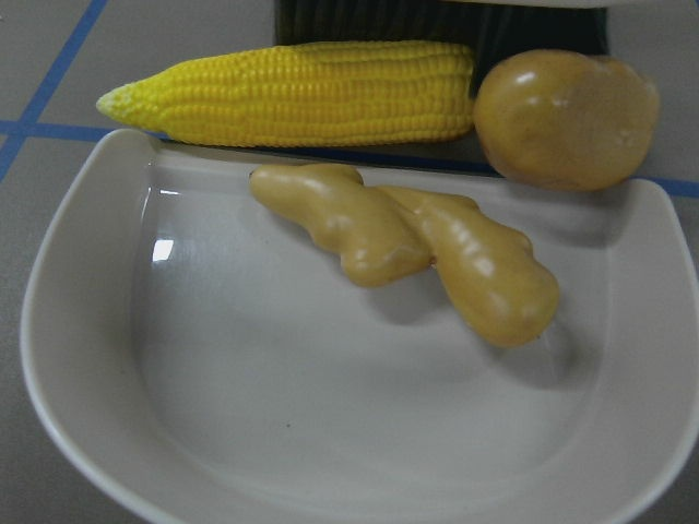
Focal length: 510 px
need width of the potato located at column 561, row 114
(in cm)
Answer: 7.2
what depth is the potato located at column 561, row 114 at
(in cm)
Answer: 19.2
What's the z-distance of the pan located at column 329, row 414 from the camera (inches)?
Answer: 7.5
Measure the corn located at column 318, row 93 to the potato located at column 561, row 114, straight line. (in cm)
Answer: 10.2
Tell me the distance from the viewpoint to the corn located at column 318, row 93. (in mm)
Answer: 225
